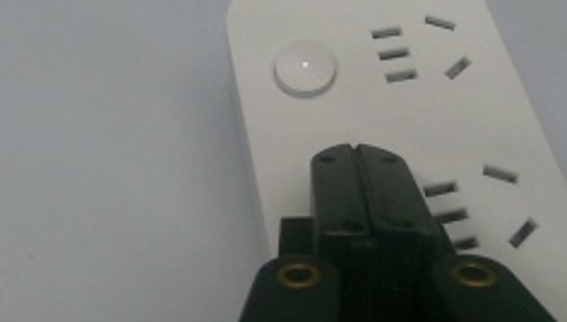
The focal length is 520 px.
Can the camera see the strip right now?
Yes.

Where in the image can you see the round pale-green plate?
I can't spot any round pale-green plate.

